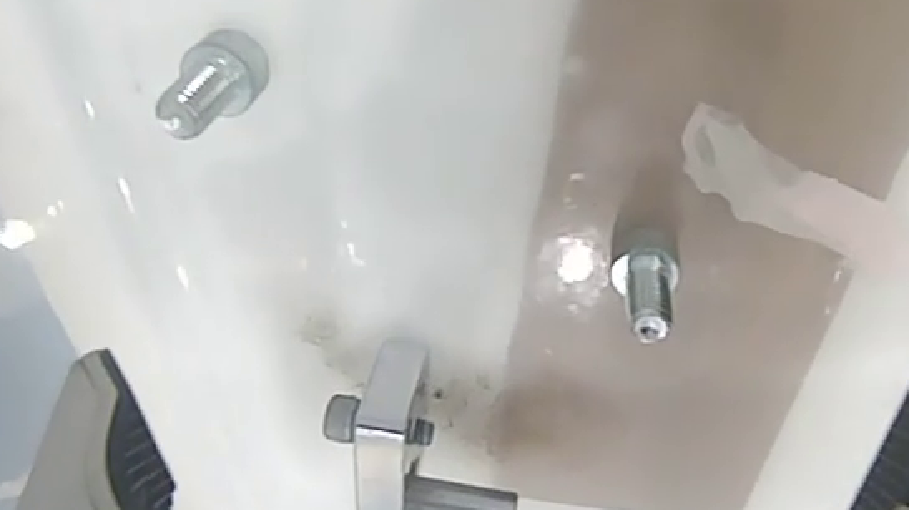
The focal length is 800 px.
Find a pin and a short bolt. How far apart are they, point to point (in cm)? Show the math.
Pin: pixel (401, 457), depth: about 15.7 cm
Short bolt: pixel (213, 83), depth: about 12.2 cm
Offset across the image: about 6.9 cm
Depth offset = 15.7 - 12.2 = 3.5 cm
Total distance = sqrt(offset across the image^2 + depth offset^2) = sqrt(6.9^2 + 3.5^2) = 7.7 cm
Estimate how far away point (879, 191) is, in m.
0.139
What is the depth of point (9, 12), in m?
0.127
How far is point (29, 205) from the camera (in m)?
0.152
